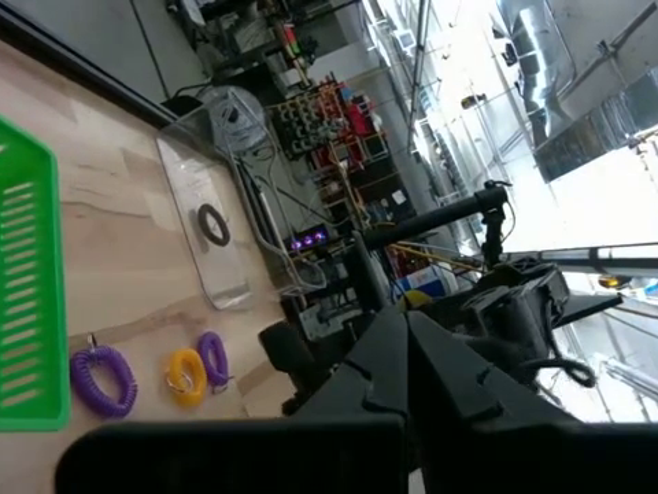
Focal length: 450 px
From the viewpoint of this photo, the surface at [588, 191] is 3140mm away.
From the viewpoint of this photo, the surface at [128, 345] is 409mm away.
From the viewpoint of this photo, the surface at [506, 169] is 3819mm away.
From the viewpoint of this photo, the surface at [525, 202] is 3756mm away.
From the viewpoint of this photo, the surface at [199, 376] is 473mm away.
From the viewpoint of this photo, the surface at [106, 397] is 333mm away.
